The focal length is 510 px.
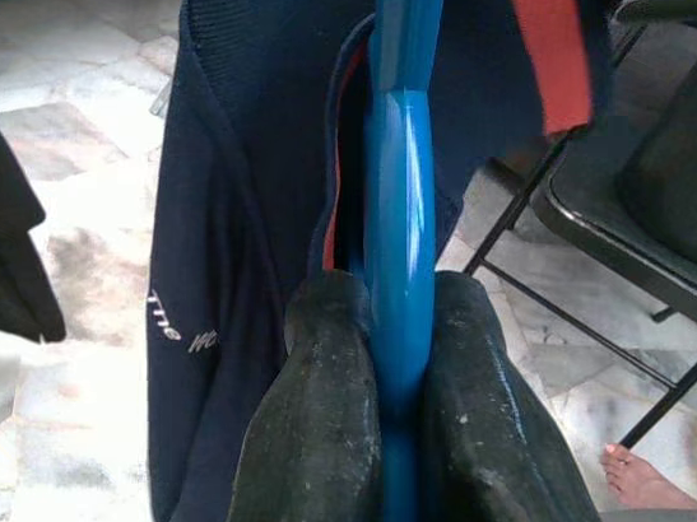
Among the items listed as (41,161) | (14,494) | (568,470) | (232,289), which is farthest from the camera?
(41,161)

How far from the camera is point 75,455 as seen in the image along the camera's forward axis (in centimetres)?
76.3

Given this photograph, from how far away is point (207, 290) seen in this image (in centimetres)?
20.7

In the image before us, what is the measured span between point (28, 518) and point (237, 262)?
74.8cm

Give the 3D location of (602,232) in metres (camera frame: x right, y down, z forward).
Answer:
(0.366, -0.041, 0.741)

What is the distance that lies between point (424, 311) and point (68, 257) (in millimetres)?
1033

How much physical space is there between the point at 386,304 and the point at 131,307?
3.073 ft

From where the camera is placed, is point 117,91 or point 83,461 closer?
point 83,461

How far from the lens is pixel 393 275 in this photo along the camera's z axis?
2.88 inches

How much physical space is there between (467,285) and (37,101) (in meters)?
1.37

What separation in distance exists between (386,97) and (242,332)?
0.15 m

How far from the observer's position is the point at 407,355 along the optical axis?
0.233ft

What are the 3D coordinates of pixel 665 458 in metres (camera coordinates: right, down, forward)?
(0.627, 0.392, 0.995)

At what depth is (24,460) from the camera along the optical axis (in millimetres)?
745

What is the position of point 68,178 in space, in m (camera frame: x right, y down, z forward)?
(-0.586, -0.171, 1.063)

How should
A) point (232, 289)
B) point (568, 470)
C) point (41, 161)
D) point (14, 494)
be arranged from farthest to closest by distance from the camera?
point (41, 161), point (14, 494), point (232, 289), point (568, 470)

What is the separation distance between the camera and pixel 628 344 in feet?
3.93

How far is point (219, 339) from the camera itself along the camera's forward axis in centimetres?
22.0

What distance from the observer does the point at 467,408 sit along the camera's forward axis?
0.201 ft

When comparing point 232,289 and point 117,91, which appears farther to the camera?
point 117,91

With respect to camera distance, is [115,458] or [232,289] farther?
[115,458]

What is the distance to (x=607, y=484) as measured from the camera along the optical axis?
0.93 m

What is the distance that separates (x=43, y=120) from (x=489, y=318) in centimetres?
132.3
